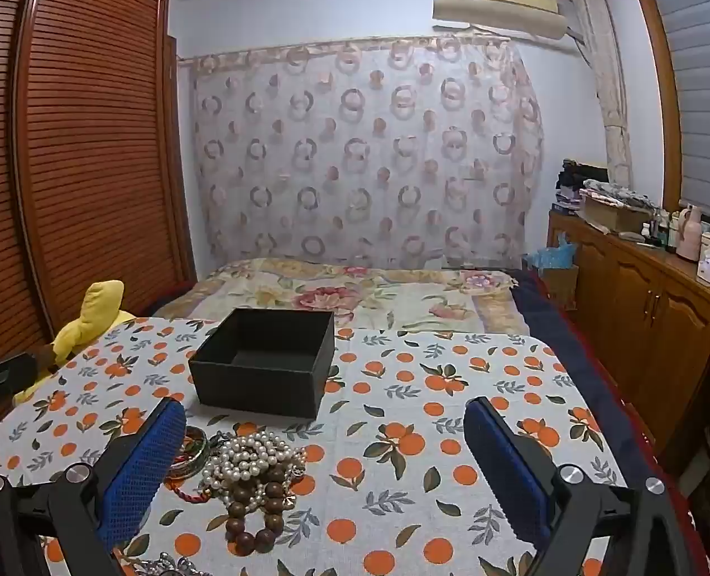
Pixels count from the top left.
Seen from the camera, the spot at (110, 95) lies at a depth of 0.8 m.
Weighing the spot at (397, 238) against the spot at (152, 203) for camera distance, the nearer is the spot at (152, 203).
The range from the camera to the spot at (240, 172) is 2.1 m.
The distance of the spot at (152, 203) from the spot at (327, 255) is about 1.3 m.
In the real scene, the spot at (270, 231) and the spot at (397, 238) are separated by 0.9 m, point to point.
The camera's distance to the spot at (327, 255) comes out to 2.3 m.
The camera sees the spot at (270, 231) at a depth of 2.3 m.
